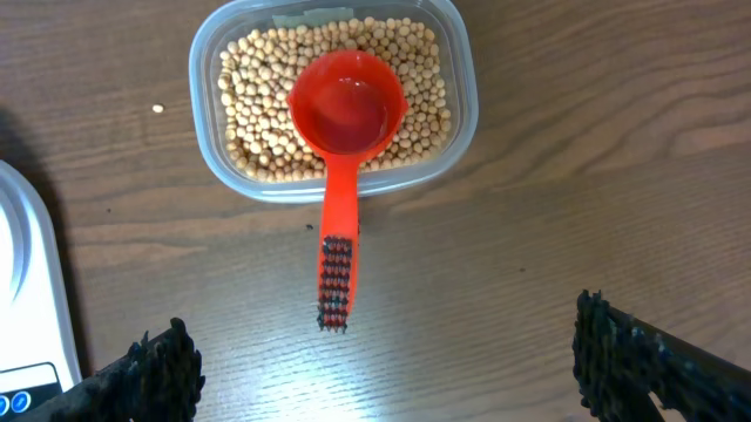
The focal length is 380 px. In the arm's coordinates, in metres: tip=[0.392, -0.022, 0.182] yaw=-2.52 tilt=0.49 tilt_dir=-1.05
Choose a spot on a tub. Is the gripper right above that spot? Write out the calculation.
Tub: pixel (465, 117)
Where the gripper would land: (359, 271)
Offset right in the image: about 0.060 m
Offset up in the image: about 0.096 m
Image right, in the arm's axes = (cos(yaw), sin(yaw)) = (cos(-2.52), sin(-2.52)) = (-0.813, -0.582)
Image up, in the arm's axes = (-sin(yaw), cos(yaw)) = (0.582, -0.813)
Move = offset right * image right + offset up * image up = 0.060 * (-0.813, -0.582) + 0.096 * (0.582, -0.813) = (0.007, -0.113) m
Goal = tip + move = (0.392, -0.022) + (0.007, -0.113) = (0.399, -0.135) m
Length of the move = sqrt(0.007^2 + (-0.113)^2) = 0.113 m
Lined up (within 0.02 m)? 0.113 >= 0.02, so no
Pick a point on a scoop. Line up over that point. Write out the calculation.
Scoop: pixel (346, 111)
Where the gripper would land: (359, 271)
Offset right in the image: about -0.009 m
Offset up in the image: about 0.100 m
Image right, in the arm's axes = (cos(yaw), sin(yaw)) = (cos(-2.52), sin(-2.52)) = (-0.813, -0.582)
Image up, in the arm's axes = (-sin(yaw), cos(yaw)) = (0.582, -0.813)
Move = offset right * image right + offset up * image up = -0.009 * (-0.813, -0.582) + 0.100 * (0.582, -0.813) = (0.066, -0.076) m
Goal = tip + move = (0.392, -0.022) + (0.066, -0.076) = (0.458, -0.098) m
Length of the move = sqrt(0.066^2 + (-0.076)^2) = 0.101 m
Lined up already (within 0.02 m)? 0.101 >= 0.02, so no
